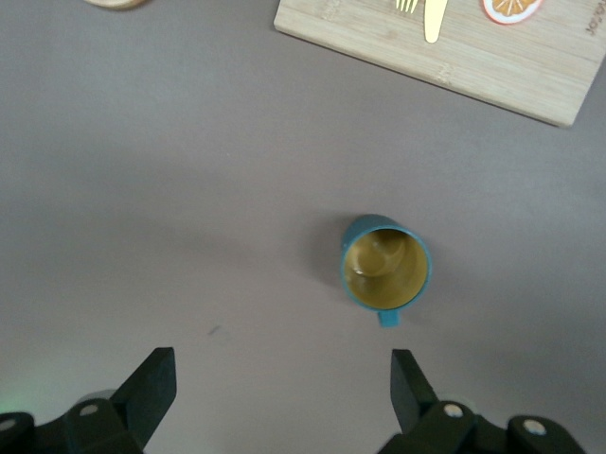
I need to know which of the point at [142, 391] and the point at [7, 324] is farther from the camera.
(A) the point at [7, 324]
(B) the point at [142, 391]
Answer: A
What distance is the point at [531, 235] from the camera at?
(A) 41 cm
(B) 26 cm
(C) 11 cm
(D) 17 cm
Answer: A
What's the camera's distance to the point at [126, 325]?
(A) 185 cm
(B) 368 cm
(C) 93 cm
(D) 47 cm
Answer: D
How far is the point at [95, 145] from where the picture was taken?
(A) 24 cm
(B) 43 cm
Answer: B
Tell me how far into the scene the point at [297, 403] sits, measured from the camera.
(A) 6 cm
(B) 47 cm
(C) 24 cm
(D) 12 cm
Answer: B
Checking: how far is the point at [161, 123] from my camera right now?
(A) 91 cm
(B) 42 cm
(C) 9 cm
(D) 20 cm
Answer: B
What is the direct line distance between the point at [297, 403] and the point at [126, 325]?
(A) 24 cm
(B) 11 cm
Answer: A
